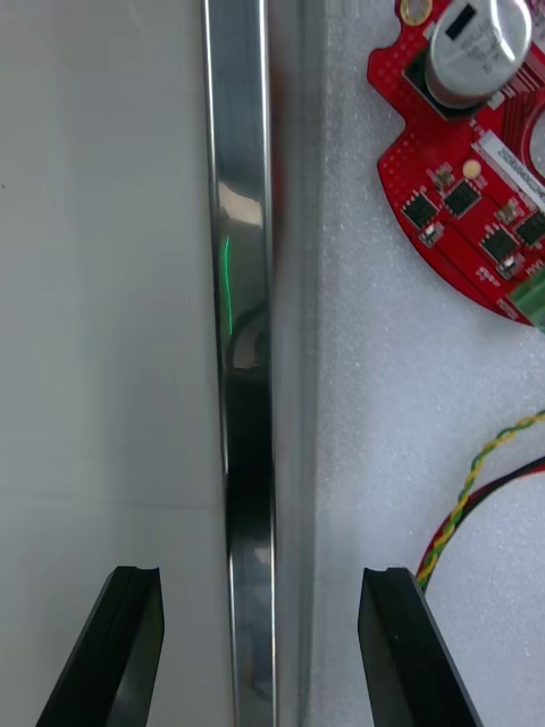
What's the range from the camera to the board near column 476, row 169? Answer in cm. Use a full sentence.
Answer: The range from the camera to the board near column 476, row 169 is 10 cm.
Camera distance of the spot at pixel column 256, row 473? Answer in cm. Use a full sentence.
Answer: The spot at pixel column 256, row 473 is at a depth of 10 cm.
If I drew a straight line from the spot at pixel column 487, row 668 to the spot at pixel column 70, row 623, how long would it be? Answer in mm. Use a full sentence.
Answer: Going straight from the spot at pixel column 487, row 668 to the spot at pixel column 70, row 623 covers 141 mm.
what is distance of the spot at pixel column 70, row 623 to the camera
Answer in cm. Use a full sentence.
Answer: The z-distance from the camera to the spot at pixel column 70, row 623 is 16 cm.
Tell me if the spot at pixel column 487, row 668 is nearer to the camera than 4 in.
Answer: no
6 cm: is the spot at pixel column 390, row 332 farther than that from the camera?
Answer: yes
